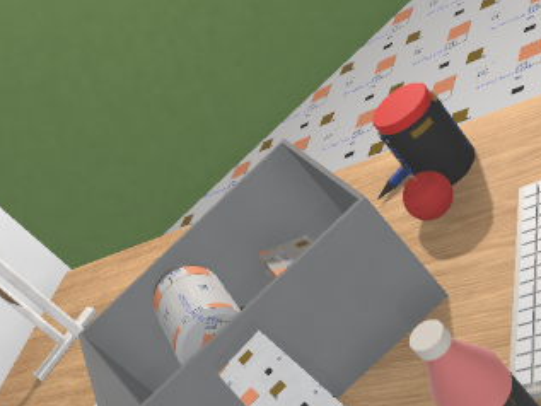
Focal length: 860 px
**Straight-line distance, the surface at 159,381 to the jar at pixel 424,133?**
0.493 metres.

**Which has the larger distance to the camera, the surface at 400,307 or the surface at 125,340?**
The surface at 125,340.

**Can you tell how far the surface at 524,377 is from the camera?**
0.809 metres.

